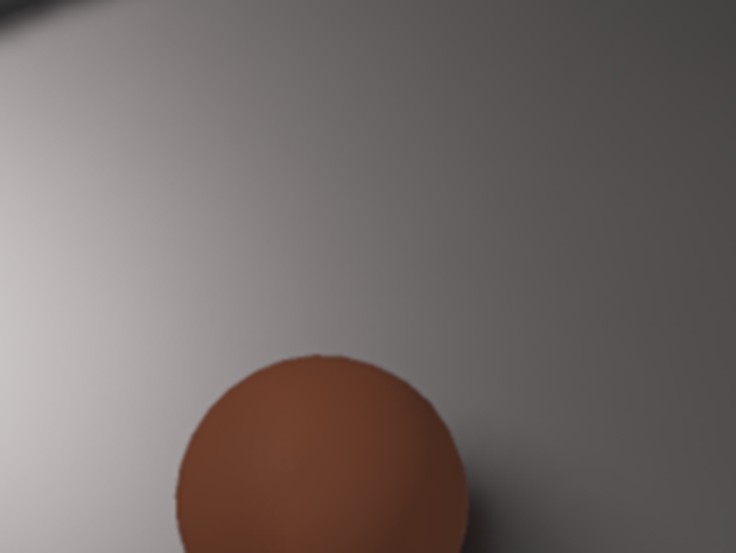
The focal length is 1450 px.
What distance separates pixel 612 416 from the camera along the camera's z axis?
0.232 metres

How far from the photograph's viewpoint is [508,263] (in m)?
0.245

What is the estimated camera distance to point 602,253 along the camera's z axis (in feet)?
0.796

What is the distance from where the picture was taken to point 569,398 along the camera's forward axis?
234 mm

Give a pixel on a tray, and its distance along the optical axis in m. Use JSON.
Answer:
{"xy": [546, 172], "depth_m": 0.250}

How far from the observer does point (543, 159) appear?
0.251m

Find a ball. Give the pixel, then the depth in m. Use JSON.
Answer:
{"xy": [327, 495], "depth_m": 0.192}

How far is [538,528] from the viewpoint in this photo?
0.227m
